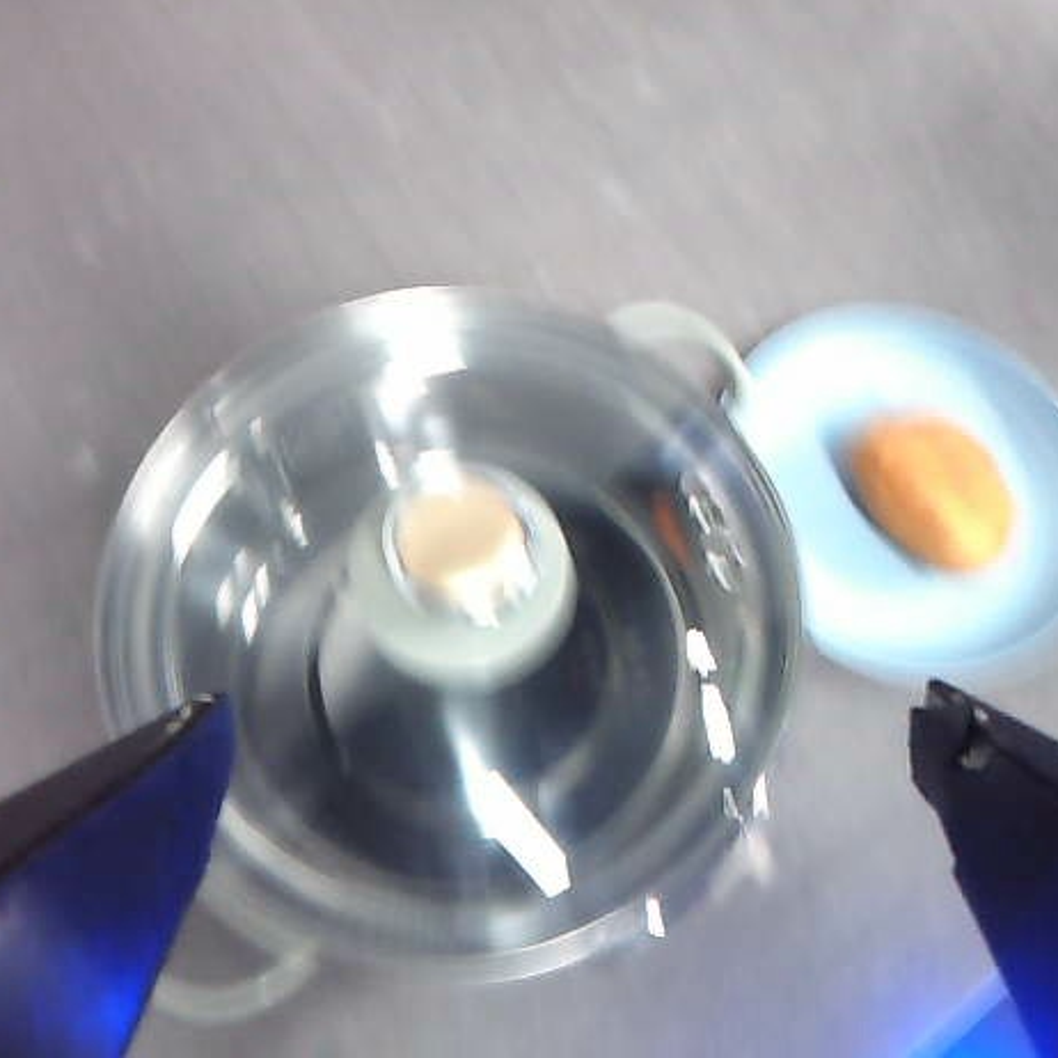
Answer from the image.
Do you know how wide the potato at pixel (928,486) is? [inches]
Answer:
Approximately 2.5 inches.
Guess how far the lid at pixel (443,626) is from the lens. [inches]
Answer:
It's 12.5 inches away.
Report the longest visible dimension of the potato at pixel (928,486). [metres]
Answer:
I'd say 0.091 metres.
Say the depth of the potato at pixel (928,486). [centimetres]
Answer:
The depth is 49.7 centimetres.
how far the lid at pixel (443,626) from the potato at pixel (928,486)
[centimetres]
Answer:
Roughly 28.0 centimetres.
